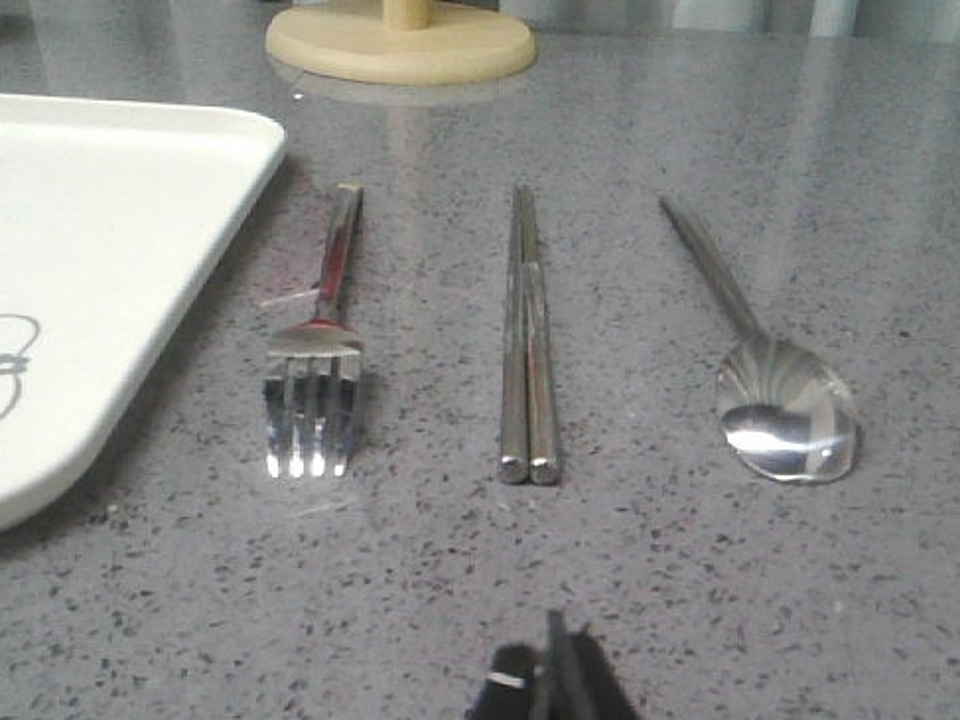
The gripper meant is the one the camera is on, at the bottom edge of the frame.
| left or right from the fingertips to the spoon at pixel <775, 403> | right |
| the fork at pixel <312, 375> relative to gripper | 0.06 m to the left, 0.00 m up, 0.14 m forward |
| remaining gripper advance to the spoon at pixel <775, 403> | 0.15 m |
